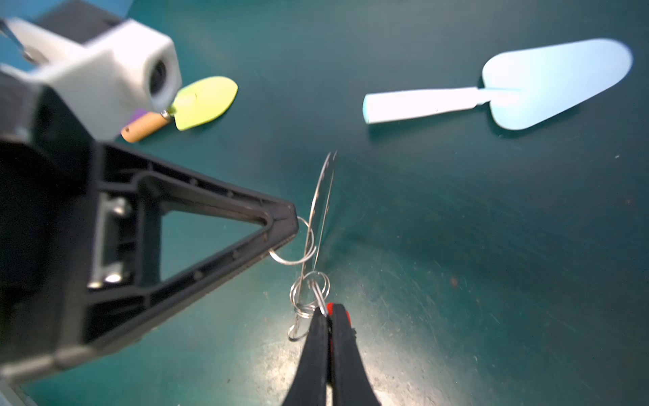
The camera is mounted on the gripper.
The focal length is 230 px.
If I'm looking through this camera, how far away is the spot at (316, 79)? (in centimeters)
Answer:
Its depth is about 28.6 centimeters.
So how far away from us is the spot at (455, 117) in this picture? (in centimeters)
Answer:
About 22.2 centimeters.
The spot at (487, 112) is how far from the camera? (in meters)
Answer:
Depth: 0.214 meters.
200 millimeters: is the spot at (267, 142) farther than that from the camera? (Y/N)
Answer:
Y
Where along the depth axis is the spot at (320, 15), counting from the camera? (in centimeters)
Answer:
It's 31.4 centimeters away.
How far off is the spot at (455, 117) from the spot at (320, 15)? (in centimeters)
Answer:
Roughly 22.6 centimeters in a straight line.
